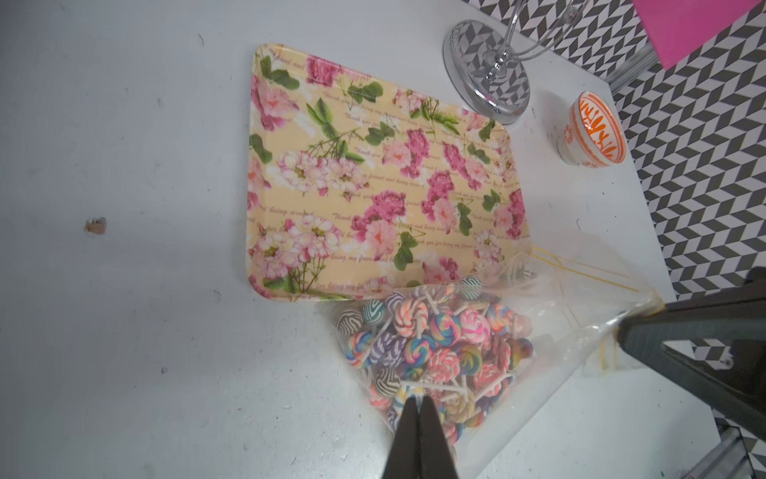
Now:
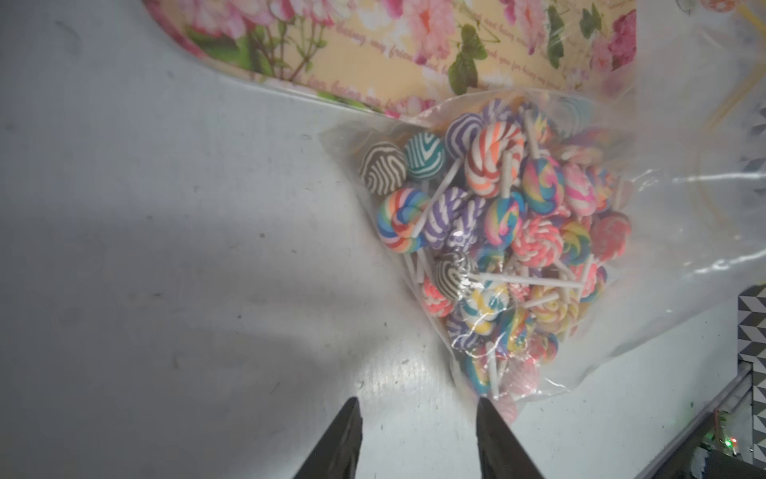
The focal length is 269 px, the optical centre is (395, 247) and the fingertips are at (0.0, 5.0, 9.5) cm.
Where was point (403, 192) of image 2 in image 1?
[359, 334]
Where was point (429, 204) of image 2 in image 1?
[373, 341]
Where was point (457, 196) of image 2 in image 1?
[389, 337]
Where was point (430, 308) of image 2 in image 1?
[374, 403]
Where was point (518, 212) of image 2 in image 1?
[428, 346]
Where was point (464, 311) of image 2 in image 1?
[394, 404]
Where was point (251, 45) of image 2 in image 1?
[289, 277]
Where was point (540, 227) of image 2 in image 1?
[447, 355]
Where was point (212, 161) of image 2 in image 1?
[268, 336]
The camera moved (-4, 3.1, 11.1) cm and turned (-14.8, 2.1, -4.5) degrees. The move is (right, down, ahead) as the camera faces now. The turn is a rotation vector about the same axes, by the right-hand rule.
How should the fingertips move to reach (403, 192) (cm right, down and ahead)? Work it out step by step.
Match in image 1: (359, 334)
Lens distortion: small, but non-square pixels can throw off triangulation
Estimated depth ≈ 11.5 cm
Right of the camera ≈ 0.4 cm
Down from the camera ≈ -2.2 cm
Offset = (right, down, depth) − fingertips = (0.4, -2.2, 11.5) − (0.0, 5.0, 9.5) = (0.4, -7.2, 2.0) cm
Between the fingers? no
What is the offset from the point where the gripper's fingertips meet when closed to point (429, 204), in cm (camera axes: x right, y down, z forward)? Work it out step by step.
Match in image 1: (373, 341)
Lens distortion: small, but non-square pixels can throw off triangulation
Estimated depth ≈ 11.3 cm
Right of the camera = (x − centre x) × depth / focal length = (429 − 395) × 11.3 / 269 = 1.4 cm
Down from the camera = (y − centre y) × depth / focal length = (204 − 247) × 11.3 / 269 = -1.8 cm
Offset = (right, down, depth) − fingertips = (1.4, -1.8, 11.3) − (0.0, 5.0, 9.5) = (1.4, -6.8, 1.8) cm
Between the fingers? no
